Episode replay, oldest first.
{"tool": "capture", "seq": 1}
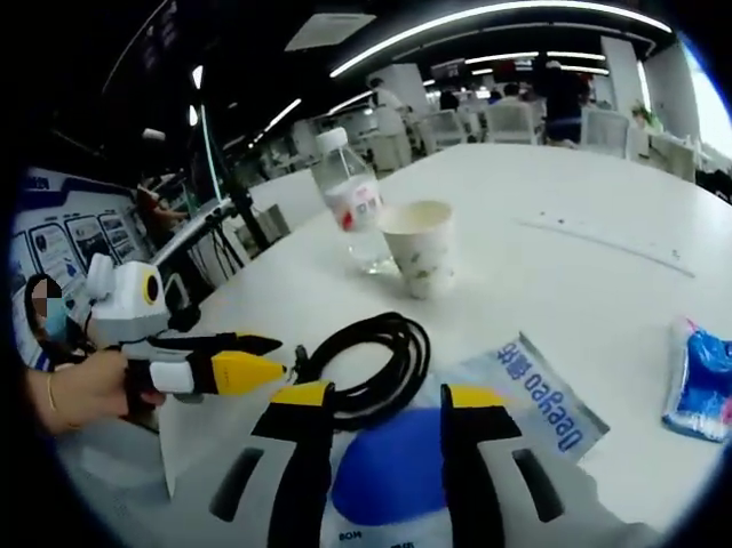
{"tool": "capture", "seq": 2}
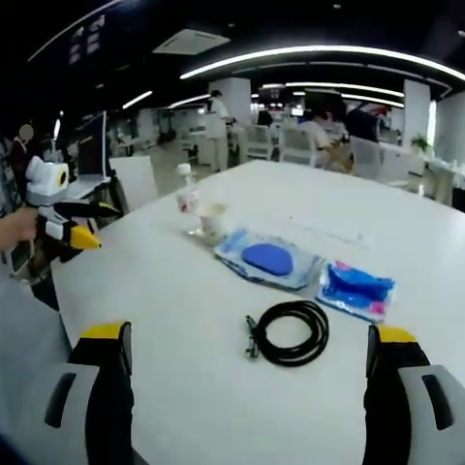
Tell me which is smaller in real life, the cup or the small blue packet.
the cup
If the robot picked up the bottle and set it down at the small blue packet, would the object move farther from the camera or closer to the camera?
closer
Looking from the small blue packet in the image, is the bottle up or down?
up
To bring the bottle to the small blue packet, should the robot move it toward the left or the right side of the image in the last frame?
right
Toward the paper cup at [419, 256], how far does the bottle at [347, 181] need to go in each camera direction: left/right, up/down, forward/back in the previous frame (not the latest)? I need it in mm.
68 millimeters to the right, 81 millimeters down and 35 millimeters back
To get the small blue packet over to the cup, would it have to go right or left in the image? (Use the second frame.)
left
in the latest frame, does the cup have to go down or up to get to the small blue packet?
down
